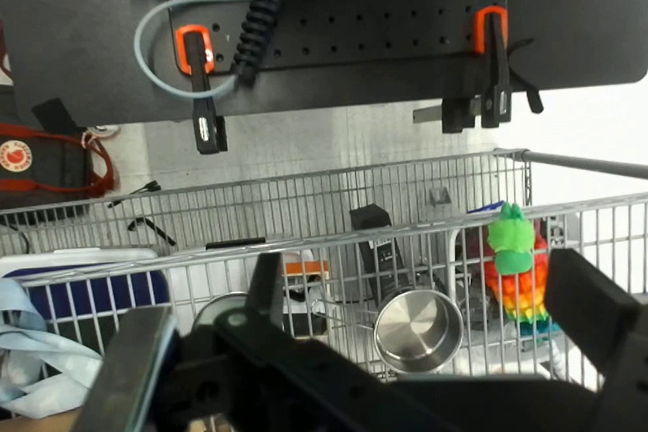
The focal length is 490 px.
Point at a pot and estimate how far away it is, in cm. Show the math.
Location: (418, 334)
Edge pixels: (373, 331), (461, 331)
Size in the image = 461 - 373 = 88 px
Actual size ~ 9.9 cm
Distance = focal length * actual size / size in the image = 490 * 9.9 / 88 = 55.1 cm
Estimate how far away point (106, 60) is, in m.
0.435
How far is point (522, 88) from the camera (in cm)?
48.0
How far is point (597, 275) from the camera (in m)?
0.137
